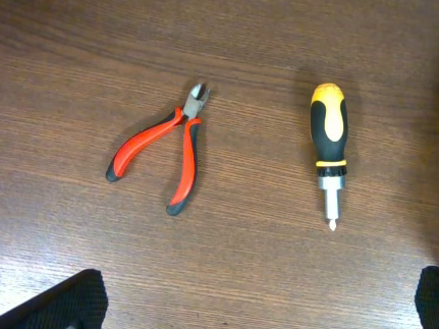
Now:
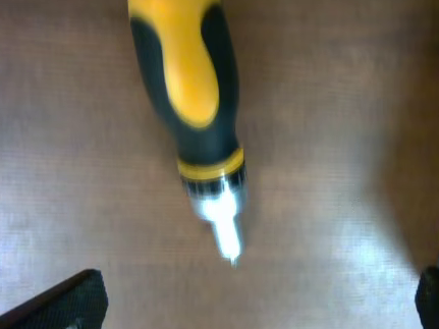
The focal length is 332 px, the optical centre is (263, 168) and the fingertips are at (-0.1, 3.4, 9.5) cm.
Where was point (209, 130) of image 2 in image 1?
[337, 143]
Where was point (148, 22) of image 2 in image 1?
[321, 102]
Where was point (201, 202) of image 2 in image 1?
[323, 178]
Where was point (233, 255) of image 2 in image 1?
[333, 218]
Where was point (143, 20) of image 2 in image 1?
[319, 101]
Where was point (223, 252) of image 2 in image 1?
[328, 216]
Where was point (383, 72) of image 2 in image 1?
[407, 139]
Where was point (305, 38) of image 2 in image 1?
[372, 121]
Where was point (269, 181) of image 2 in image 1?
[352, 185]
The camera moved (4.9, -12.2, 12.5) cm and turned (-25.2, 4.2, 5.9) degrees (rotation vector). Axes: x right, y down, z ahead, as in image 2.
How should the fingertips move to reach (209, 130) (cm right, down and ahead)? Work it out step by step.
Same point in image 1: (337, 143)
Lens distortion: small
Without the rotation = (337, 143) rotated by (25.2, -4.2, -5.9) degrees = (309, -26)
Parallax in y = -26 − 130 = -156 px
Pixels from centre = -26 − 168 = -194 px
Depth = (focal length × move down − pixels from centre × move ahead) ÷ parallax = (332 × (-12.2) − (-194) × 12.5) ÷ (-156) = (-4050.4 − (-2425)) ÷ (-156) = -1625.4 ÷ (-156) = 10.4 cm
Right of the camera = (x − centre x) × depth ÷ focal length = (209 − 263) × 10.4 ÷ 332 = -1.7 cm
Down from the camera = (y − centre y) × depth ÷ focal length = (130 − 168) × 10.4 ÷ 332 = -1.2 cm
Offset = (right, down, depth) − fingertips = (-1.7, -1.2, 10.4) − (-0.1, 3.4, 9.5) = (-1.6, -4.6, 0.9) cm
Between the fingers? no
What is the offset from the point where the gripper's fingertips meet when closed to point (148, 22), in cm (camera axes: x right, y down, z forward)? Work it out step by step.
Same point in image 1: (321, 102)
Lens distortion: small
Without the rotation = (321, 102) rotated by (25.2, -4.2, -5.9) degrees = (289, -81)
Parallax in x = 289 − 148 = 141 px
Pixels from centre = 289 − 263 = 26 px
Depth = (focal length × move right − pixels from centre × move ahead) ÷ parallax = (332 × 4.9 − 26 × 12.5) ÷ 141 = (1626.8 − 325) ÷ 141 = 1301.8 ÷ 141 = 9.2 cm
Right of the camera = (x − centre x) × depth ÷ focal length = (148 − 263) × 9.2 ÷ 332 = -3.2 cm
Down from the camera = (y − centre y) × depth ÷ focal length = (22 − 168) × 9.2 ÷ 332 = -4.0 cm
Offset = (right, down, depth) − fingertips = (-3.2, -4.0, 9.2) − (-0.1, 3.4, 9.5) = (-3.1, -7.4, -0.3) cm
Between the fingers? no
